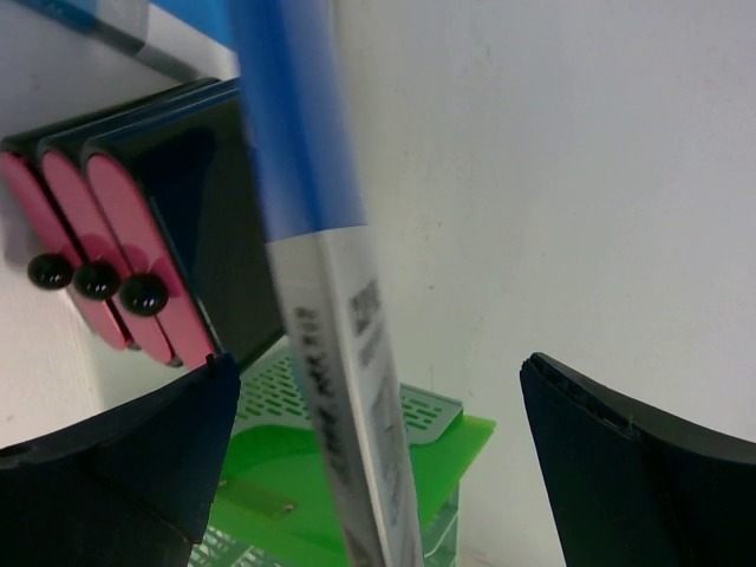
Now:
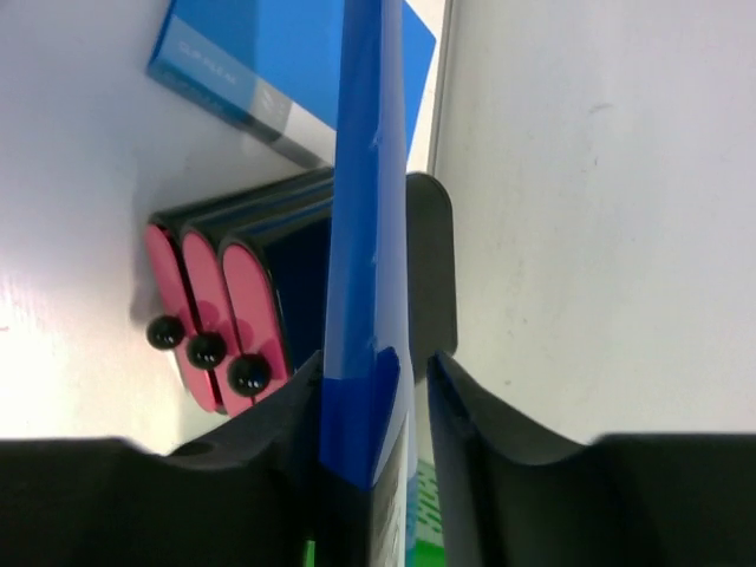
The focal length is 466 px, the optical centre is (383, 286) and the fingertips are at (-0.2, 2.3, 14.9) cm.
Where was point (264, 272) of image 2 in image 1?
[134, 181]
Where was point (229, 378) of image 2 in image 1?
[123, 302]
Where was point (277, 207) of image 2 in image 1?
[144, 116]
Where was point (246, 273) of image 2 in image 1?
[118, 188]
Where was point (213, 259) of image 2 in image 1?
[78, 178]
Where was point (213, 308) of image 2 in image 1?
[99, 240]
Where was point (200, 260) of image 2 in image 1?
[66, 184]
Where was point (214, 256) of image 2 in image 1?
[79, 174]
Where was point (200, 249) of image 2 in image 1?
[63, 171]
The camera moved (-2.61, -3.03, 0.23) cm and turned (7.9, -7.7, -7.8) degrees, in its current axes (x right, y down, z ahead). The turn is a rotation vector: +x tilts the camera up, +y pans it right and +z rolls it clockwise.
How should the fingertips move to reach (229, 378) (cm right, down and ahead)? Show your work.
In image 1: (123, 302)
Lens distortion: small
Without the rotation = (123, 302) rotated by (-7.9, 7.7, 7.8) degrees = (194, 334)
Shift in y = 334 - 378 = -44 px
Pixels from centre = 334 - 286 = 48 px
Depth = (focal length × move down - pixels from centre × move ahead) / shift = (466 × (-3.03) - 48 × 0.23) / (-44) = (-1411.98 - 11.04) / (-44) = -1423.02 / (-44) = 32.3 cm
Right of the camera = (x - centre x) × depth / focal length = (229 - 383) × 32.3 / 466 = -10.7 cm
Down from the camera = (y - centre y) × depth / focal length = (378 - 286) × 32.3 / 466 = 6.4 cm
From the fingertips = (right, down, depth) - fingertips = (-10.7, 6.4, 32.3) - (-0.2, 2.3, 14.9) = (-10.5, 4.1, 17.4) cm
Between the fingers? no
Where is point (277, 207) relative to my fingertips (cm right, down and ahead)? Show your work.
In image 1: (144, 116)
Lens distortion: small
Without the rotation = (144, 116) rotated by (-7.9, 7.7, 7.8) degrees = (245, 169)
Shift in y = 169 - 207 = -38 px
Pixels from centre = 169 - 286 = -117 px
Depth = (focal length × move down - pixels from centre × move ahead) / shift = (466 × (-3.03) - (-117) × 0.23) / (-38) = (-1411.98 - (-26.91)) / (-38) = -1385.07 / (-38) = 36.4 cm
Right of the camera = (x - centre x) × depth / focal length = (277 - 383) × 36.4 / 466 = -8.3 cm
Down from the camera = (y - centre y) × depth / focal length = (207 - 286) × 36.4 / 466 = -6.2 cm
From the fingertips = (right, down, depth) - fingertips = (-8.3, -6.2, 36.4) - (-0.2, 2.3, 14.9) = (-8.1, -8.5, 21.5) cm
Between the fingers? no
